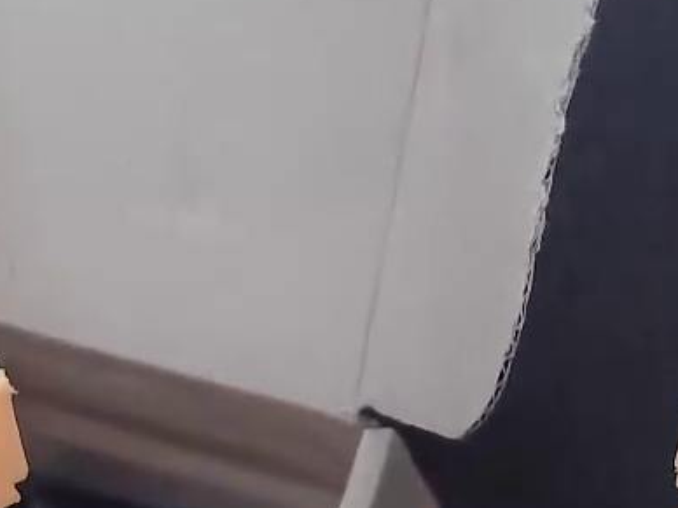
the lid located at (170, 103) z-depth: 8.5 inches
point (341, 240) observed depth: 7.9 inches
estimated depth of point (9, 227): 9.0 inches
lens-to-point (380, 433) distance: 7.7 inches
